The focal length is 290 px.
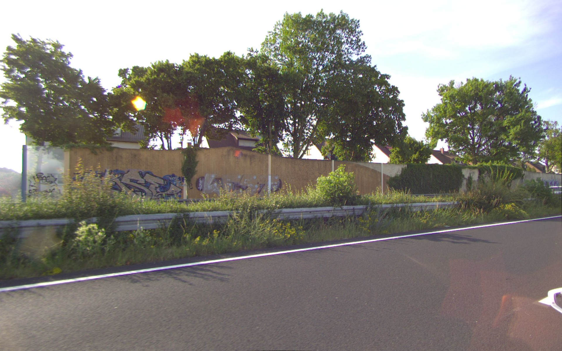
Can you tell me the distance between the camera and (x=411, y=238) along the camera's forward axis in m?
7.06

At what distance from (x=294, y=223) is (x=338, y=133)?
24.6 m

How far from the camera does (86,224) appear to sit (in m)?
4.93

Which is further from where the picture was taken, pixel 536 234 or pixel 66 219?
pixel 536 234

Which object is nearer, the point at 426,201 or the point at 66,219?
the point at 66,219

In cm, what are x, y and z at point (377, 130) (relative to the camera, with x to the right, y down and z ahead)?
(1020, -485, 3107)

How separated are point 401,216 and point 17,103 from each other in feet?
63.8

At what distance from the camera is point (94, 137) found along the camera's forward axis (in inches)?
775

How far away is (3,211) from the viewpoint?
497 centimetres

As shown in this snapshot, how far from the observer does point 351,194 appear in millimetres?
9026

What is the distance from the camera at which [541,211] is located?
14.0 meters

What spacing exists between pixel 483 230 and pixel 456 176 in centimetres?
2943

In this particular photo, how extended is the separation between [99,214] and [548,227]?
1248 cm

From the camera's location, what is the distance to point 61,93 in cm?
1685

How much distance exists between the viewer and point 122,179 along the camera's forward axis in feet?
54.0

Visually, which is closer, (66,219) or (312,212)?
(66,219)

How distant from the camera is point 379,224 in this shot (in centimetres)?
839

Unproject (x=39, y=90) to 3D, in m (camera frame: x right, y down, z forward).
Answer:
(-13.28, -4.55, 15.75)

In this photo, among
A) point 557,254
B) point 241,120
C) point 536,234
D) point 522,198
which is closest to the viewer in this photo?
point 557,254

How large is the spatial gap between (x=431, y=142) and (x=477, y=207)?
39.5 metres

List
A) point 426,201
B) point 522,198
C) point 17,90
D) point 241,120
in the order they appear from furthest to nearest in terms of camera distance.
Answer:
point 241,120 > point 17,90 > point 522,198 > point 426,201

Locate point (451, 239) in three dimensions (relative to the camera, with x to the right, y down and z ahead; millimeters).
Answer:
(4185, 1469, 7148)

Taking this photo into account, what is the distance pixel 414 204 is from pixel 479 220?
7.49ft
